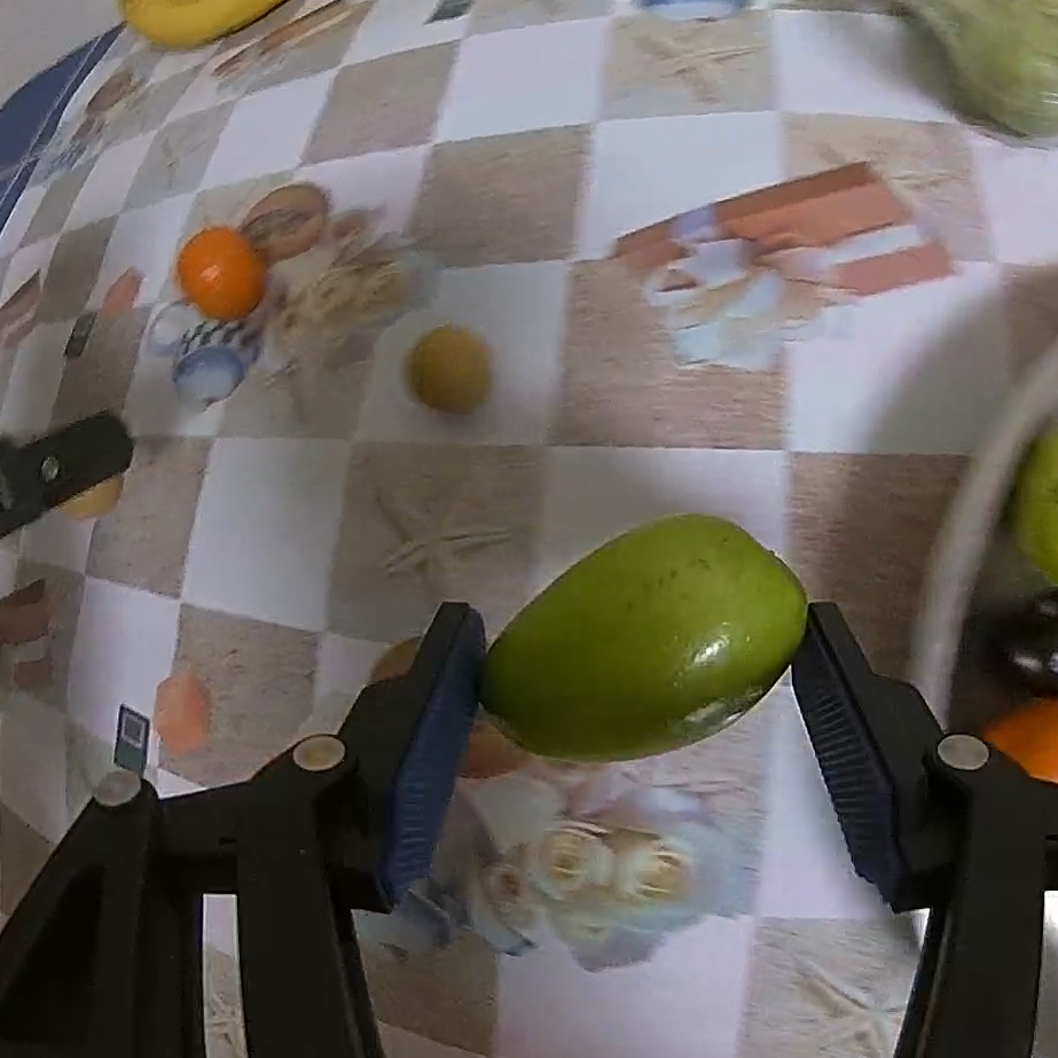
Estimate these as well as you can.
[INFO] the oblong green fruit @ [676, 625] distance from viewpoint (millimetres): 97
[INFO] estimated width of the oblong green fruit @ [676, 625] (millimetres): 34
